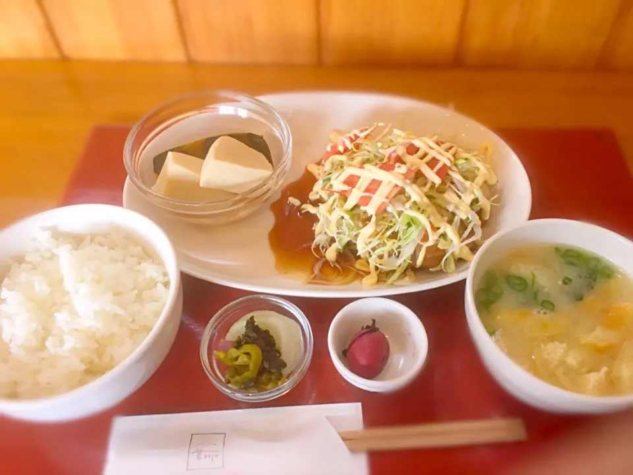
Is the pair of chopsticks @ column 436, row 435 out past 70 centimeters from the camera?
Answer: No
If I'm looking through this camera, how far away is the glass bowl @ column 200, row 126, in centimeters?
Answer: About 60.7 centimeters.
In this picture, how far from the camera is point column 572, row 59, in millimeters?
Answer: Roughly 666 millimeters from the viewpoint.
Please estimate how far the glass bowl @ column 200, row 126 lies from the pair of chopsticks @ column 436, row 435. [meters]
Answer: Around 0.285 meters, point to point.
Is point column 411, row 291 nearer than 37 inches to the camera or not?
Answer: Yes
